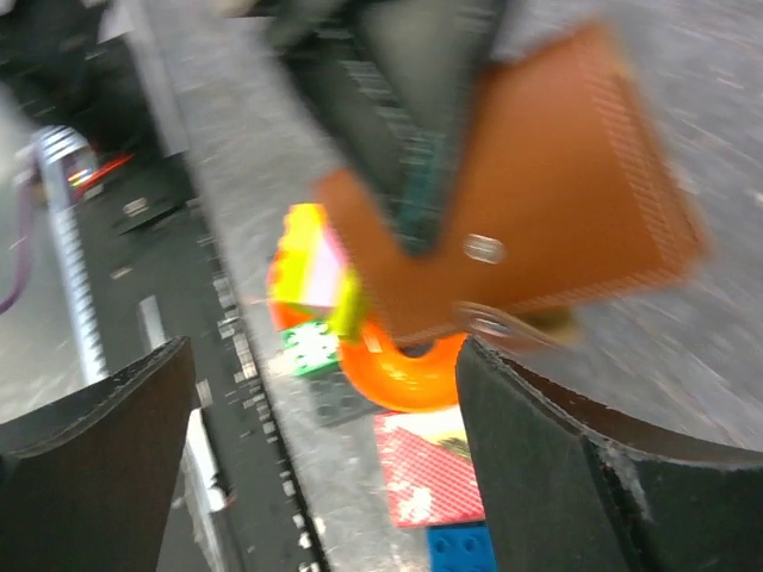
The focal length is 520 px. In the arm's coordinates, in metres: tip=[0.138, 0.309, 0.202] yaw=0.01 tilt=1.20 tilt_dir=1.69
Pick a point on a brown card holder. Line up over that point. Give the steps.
Brown card holder: pixel (569, 227)
Going straight down, the gripper lands at: (402, 396)
Offset right in the image ≈ 0.070 m
Offset up in the image ≈ 0.032 m
Image right, in the arm's axes = (cos(yaw), sin(yaw)) = (cos(0.01), sin(0.01)) = (1.000, 0.010)
Image up, in the arm's axes = (-sin(yaw), cos(yaw)) = (-0.010, 1.000)
Move = offset right · image right + offset up · image up = 0.070 · (1.000, 0.010) + 0.032 · (-0.010, 1.000) = (0.070, 0.033) m
New position = tip + move = (0.138, 0.309) + (0.070, 0.033) = (0.208, 0.342) m
Distance to move = √(0.070² + 0.033²) = 0.077 m
Lined up to begin with (within 0.02 m)? 0.077 ≥ 0.02, so no
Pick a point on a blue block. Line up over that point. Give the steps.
Blue block: pixel (460, 548)
Going straight down, the gripper lands at: (402, 396)
Offset right in the image ≈ 0.027 m
Offset up in the image ≈ -0.082 m
Image right, in the arm's axes = (cos(yaw), sin(yaw)) = (cos(0.01), sin(0.01)) = (1.000, 0.010)
Image up, in the arm's axes = (-sin(yaw), cos(yaw)) = (-0.010, 1.000)
Move = offset right · image right + offset up · image up = 0.027 · (1.000, 0.010) + (-0.082) · (-0.010, 1.000) = (0.028, -0.082) m
New position = tip + move = (0.138, 0.309) + (0.028, -0.082) = (0.166, 0.227) m
Distance to move = √(0.028² + (-0.082)²) = 0.087 m
Lined up to begin with (within 0.02 m)? 0.087 ≥ 0.02, so no
